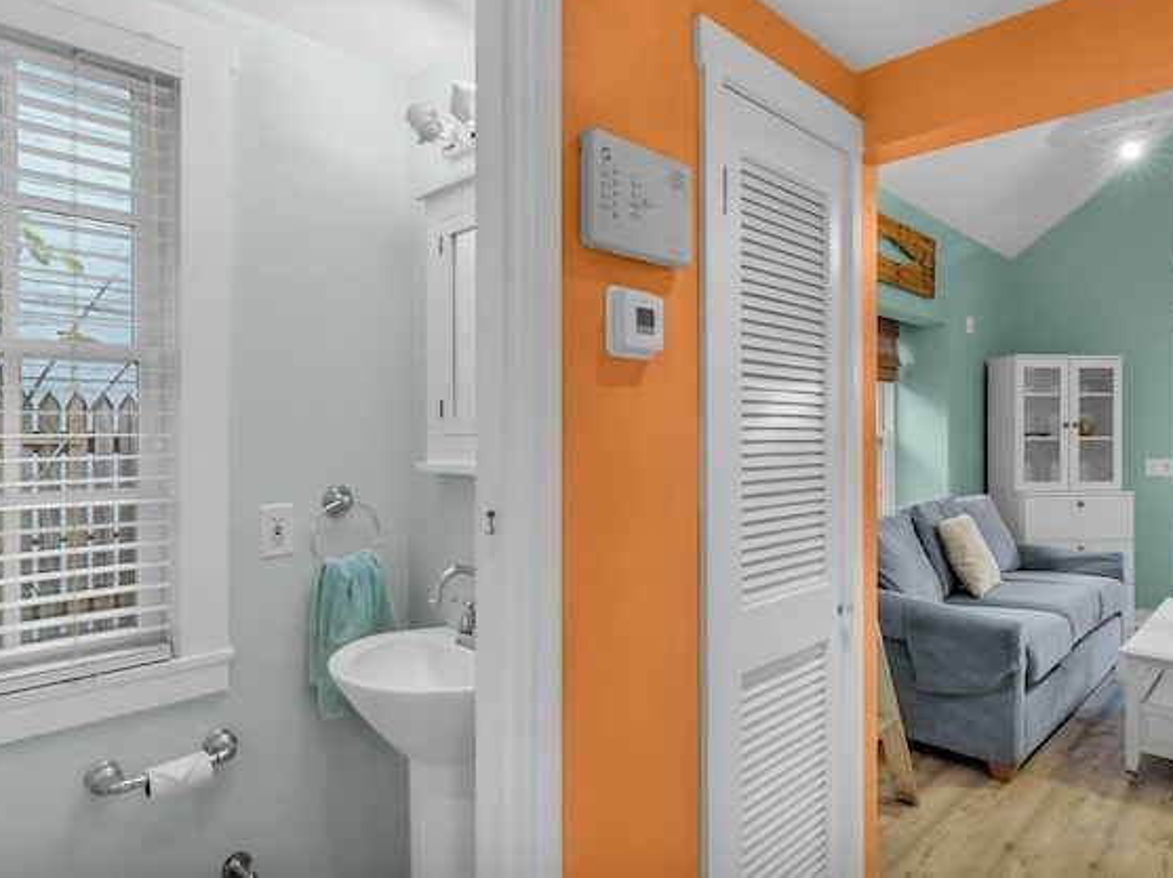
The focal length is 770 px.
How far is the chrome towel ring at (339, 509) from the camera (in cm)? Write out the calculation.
Edge pixels: (325, 489), (325, 560)
Real span ≈ 18.5 cm
Span in pixels = 560 - 489 = 71 px
Distance = focal length · real span / span in pixels = 770 · 18.5 / 71 = 200.6 cm
